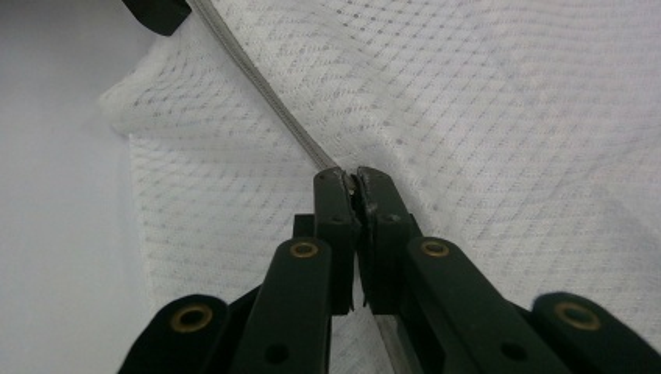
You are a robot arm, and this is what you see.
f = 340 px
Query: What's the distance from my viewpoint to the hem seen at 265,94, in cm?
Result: About 13 centimetres.
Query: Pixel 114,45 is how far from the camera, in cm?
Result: Around 19 centimetres.
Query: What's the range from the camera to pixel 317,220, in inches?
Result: 3 inches or so.
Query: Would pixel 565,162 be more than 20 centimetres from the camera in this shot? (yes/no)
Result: No.
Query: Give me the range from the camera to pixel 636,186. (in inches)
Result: It's roughly 5 inches from the lens.
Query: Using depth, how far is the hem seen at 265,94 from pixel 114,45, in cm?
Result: I get 12 centimetres.
